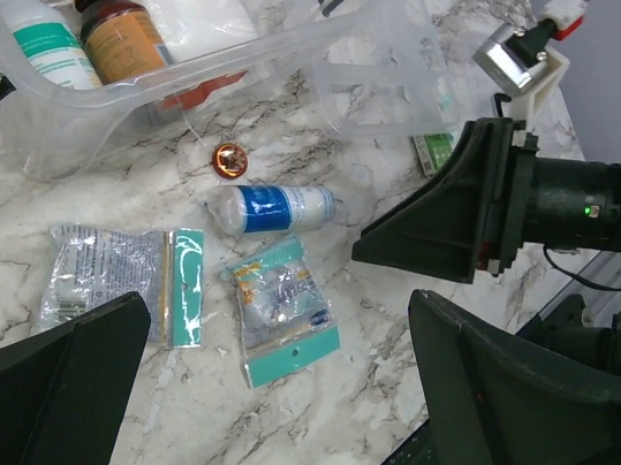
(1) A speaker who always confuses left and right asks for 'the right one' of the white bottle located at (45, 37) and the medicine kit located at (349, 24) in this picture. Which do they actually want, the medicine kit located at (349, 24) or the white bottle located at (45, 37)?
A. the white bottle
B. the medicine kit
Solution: A.
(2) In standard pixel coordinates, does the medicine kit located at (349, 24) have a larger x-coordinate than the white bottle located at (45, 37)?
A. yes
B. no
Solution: A.
